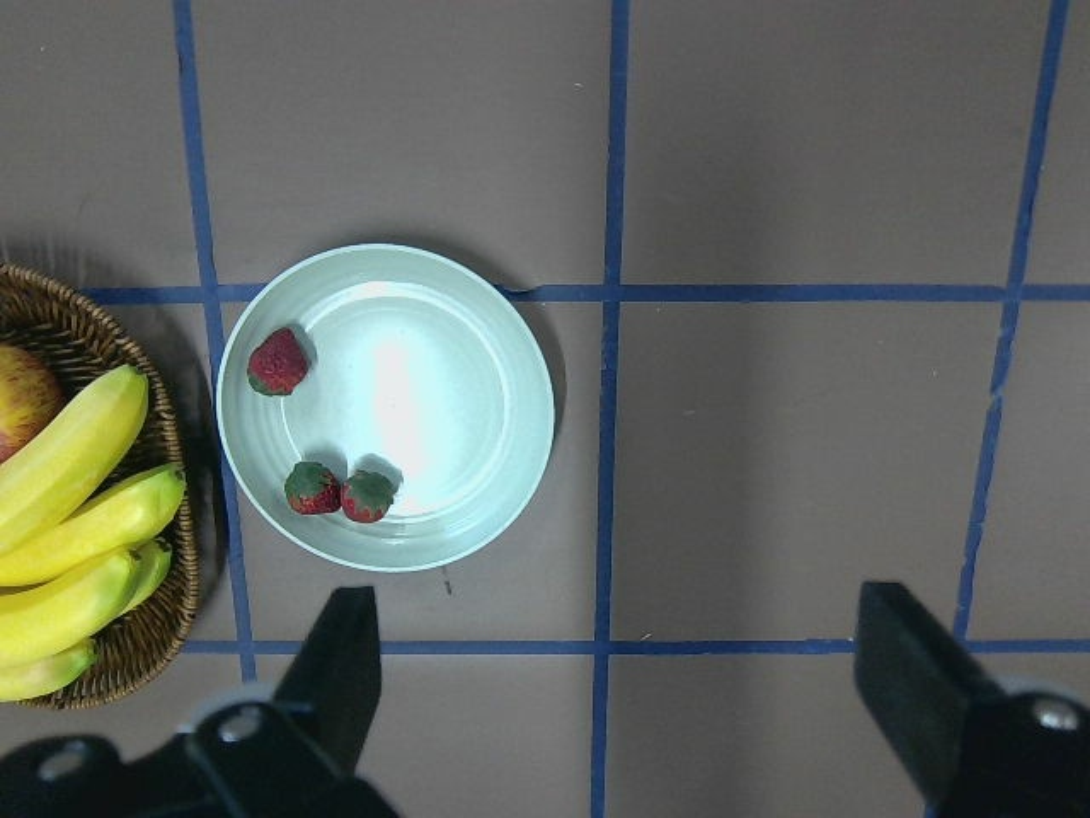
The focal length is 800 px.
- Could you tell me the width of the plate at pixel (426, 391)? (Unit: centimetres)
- Around 19.4 cm across.
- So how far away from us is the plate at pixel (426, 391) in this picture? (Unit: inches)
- It's about 18.9 in away.
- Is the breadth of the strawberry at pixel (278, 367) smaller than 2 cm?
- No.
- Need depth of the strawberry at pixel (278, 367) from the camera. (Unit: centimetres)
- 44.8 cm.
